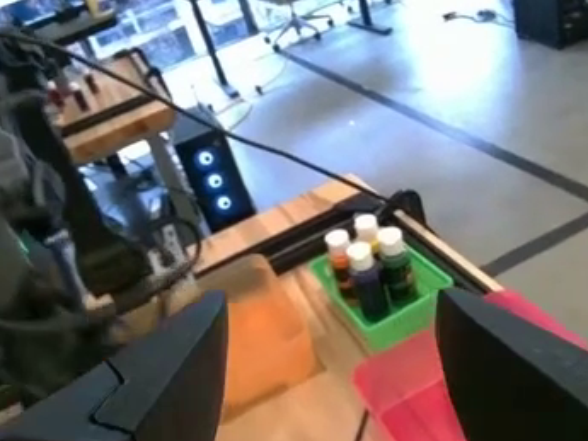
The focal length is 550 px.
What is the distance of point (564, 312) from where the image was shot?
1.68 meters

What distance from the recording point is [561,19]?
333.2cm

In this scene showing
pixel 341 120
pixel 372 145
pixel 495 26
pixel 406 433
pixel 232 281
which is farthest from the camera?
pixel 495 26

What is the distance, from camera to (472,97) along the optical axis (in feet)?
10.33

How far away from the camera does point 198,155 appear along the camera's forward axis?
2502mm

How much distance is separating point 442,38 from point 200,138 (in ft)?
8.23

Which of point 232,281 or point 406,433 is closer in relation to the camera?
point 406,433

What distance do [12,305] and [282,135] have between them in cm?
325.5

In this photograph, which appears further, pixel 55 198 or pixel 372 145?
pixel 372 145

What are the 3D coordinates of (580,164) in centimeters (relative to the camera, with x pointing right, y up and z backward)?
(118.4, 23.3, -230.6)

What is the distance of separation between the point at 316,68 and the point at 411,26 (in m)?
0.92

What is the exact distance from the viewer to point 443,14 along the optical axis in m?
4.70

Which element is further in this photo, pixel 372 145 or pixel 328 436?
pixel 372 145

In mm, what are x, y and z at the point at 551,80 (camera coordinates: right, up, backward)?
(1407, 765, -3051)

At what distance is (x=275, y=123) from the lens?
3.73 metres

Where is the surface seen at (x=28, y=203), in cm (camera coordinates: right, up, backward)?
(-17.3, 1.1, -36.1)

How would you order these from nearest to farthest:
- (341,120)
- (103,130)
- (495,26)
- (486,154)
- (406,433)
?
(406,433) → (103,130) → (486,154) → (341,120) → (495,26)

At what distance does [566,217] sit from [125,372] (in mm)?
2226

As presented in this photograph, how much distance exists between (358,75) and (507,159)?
1782 millimetres

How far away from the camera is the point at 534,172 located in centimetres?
234.5

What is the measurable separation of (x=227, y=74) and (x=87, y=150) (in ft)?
11.16

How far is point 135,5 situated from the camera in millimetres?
4465

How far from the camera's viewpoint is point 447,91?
3348mm
